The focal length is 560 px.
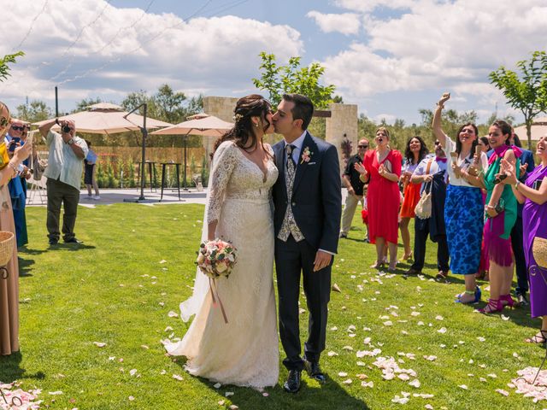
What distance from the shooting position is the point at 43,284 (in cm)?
779

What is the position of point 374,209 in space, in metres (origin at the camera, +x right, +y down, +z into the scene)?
(1.63, 0.08, 9.09)

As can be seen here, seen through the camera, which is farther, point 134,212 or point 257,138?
point 134,212

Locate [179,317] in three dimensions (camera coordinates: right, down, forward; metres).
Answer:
(-1.09, 1.30, 6.51)

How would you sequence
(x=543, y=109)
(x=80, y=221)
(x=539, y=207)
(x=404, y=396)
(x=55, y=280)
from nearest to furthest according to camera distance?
(x=404, y=396), (x=539, y=207), (x=55, y=280), (x=80, y=221), (x=543, y=109)

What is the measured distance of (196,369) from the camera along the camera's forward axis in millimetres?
4855

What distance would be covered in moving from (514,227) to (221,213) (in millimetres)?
4733

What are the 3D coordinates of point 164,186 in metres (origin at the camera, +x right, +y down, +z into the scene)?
(-5.46, -0.92, 28.27)

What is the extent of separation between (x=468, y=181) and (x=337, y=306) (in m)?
2.32

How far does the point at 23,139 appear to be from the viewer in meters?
9.30

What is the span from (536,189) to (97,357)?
4.66 metres

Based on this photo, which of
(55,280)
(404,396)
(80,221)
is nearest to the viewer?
(404,396)

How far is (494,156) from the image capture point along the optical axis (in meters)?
6.86

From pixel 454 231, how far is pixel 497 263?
77 cm

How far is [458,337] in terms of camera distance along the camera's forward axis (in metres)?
6.08

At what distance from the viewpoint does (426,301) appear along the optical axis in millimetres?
7586

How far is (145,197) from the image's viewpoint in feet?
70.3

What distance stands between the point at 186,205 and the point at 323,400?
47.7 feet

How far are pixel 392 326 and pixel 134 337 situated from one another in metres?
2.87

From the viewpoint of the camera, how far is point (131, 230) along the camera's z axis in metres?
13.0

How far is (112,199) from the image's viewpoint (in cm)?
2038

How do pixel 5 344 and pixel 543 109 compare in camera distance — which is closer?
pixel 5 344

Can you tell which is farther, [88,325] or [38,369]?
[88,325]
